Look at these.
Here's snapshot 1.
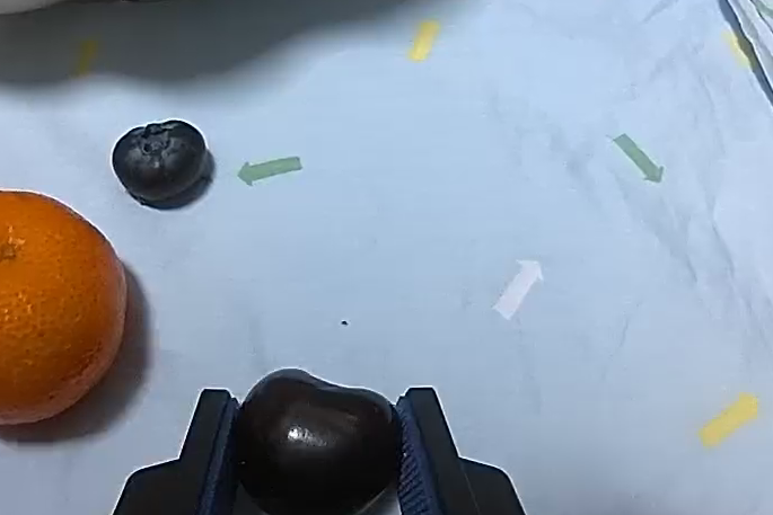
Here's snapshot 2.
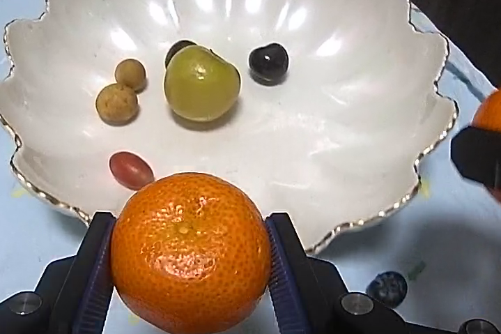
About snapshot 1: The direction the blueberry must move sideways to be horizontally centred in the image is right.
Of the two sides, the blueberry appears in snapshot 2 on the right.
